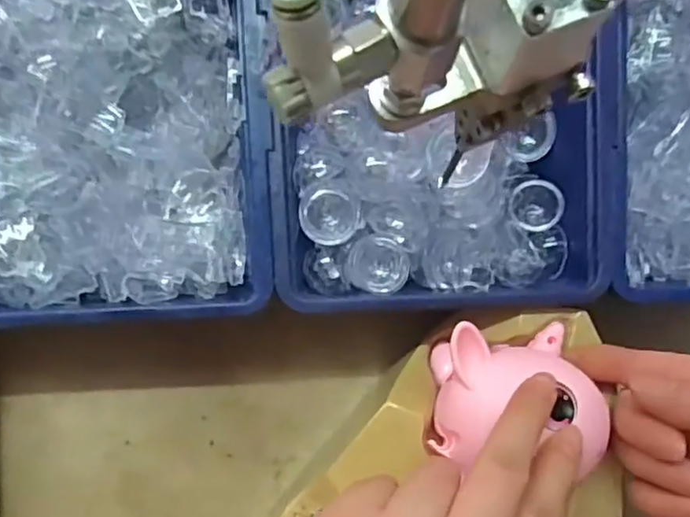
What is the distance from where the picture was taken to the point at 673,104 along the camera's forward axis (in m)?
0.29

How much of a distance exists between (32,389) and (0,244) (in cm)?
7.5

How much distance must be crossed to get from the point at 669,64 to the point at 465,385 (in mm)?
174

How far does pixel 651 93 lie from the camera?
289mm

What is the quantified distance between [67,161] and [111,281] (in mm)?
52

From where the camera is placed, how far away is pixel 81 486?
284mm

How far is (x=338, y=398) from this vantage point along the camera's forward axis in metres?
0.30

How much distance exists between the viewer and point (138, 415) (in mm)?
293

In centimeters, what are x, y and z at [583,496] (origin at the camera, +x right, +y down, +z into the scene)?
(10.4, 10.4, 24.9)

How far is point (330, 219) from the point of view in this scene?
272 mm

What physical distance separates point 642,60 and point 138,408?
0.918 ft

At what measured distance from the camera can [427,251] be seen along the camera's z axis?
27.2 cm

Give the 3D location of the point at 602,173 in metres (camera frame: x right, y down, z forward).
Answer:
(0.111, -0.034, 0.270)

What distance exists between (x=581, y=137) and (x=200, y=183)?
16.6 centimetres

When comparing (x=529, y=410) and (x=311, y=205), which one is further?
(x=311, y=205)

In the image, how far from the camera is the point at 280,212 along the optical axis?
0.26m

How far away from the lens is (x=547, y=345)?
257mm

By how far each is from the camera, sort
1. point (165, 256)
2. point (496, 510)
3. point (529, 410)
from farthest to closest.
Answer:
1. point (165, 256)
2. point (529, 410)
3. point (496, 510)

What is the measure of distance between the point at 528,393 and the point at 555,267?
0.09 metres

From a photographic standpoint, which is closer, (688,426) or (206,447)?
(688,426)

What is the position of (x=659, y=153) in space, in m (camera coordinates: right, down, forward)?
(0.145, -0.046, 0.290)

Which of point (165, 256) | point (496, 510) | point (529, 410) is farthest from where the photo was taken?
point (165, 256)

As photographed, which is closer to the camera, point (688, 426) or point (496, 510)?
point (496, 510)
